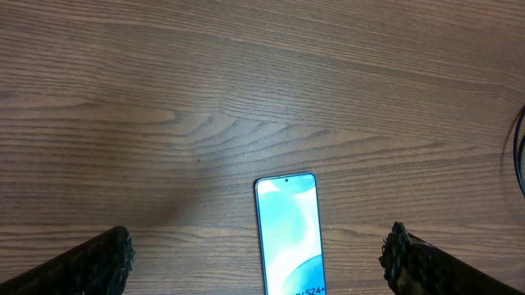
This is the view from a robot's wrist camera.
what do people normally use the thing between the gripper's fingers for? calls, messages and apps
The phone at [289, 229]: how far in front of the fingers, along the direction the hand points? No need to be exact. 7 inches.
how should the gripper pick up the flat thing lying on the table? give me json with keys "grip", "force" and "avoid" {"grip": "by the two long side edges", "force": "gentle", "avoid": "pressing on the screen"}
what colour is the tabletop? the tabletop is brown.
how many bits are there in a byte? eight bits
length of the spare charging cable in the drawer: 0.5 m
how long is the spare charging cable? 0.5 m
